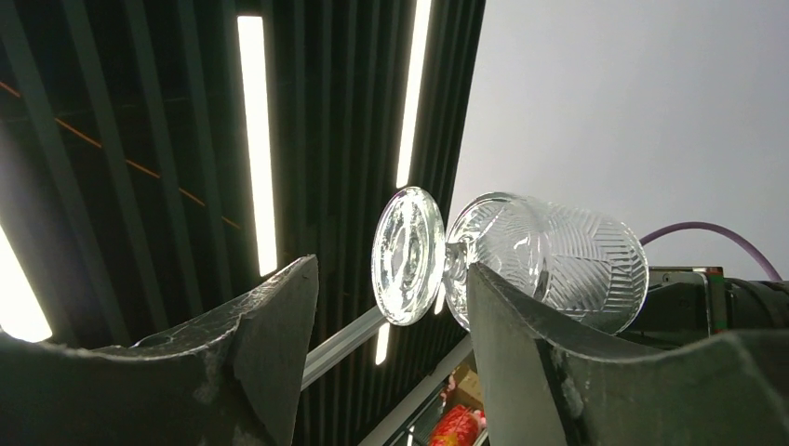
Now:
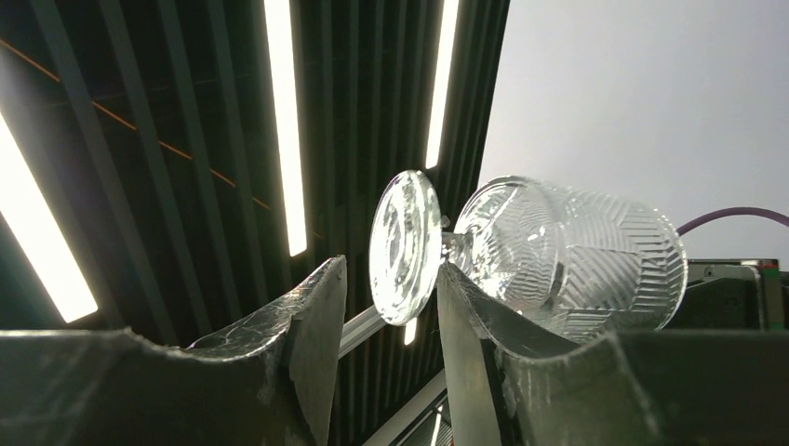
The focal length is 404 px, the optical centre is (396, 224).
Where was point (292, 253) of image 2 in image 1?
[262, 272]
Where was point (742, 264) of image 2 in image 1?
[694, 271]
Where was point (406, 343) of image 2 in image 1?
[377, 363]
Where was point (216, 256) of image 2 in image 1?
[183, 277]
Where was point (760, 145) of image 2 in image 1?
[704, 166]
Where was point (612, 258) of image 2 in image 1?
[587, 266]
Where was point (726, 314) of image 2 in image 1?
[682, 311]
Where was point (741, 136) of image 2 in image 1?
[687, 158]
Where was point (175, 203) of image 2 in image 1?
[141, 222]
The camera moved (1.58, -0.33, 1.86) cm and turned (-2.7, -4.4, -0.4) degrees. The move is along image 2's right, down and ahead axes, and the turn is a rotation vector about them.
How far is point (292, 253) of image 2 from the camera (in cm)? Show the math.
Match in image 1: (262, 272)
Lens distortion: small
With the camera's turn undone = (262, 272) rotated by (2.7, 4.4, 0.4) degrees = (296, 251)
Parallax in x = 296 - 292 = 4 px, too small to triangulate
Depth ≈ 213.2 cm
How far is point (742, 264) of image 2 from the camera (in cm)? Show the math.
Match in image 1: (694, 271)
Lens distortion: small
With the camera's turn undone = (694, 271) rotated by (2.7, 4.4, 0.4) degrees = (743, 256)
Parallax in y = 256 - 264 = -8 px, too small to triangulate
Depth ≈ 18.9 cm
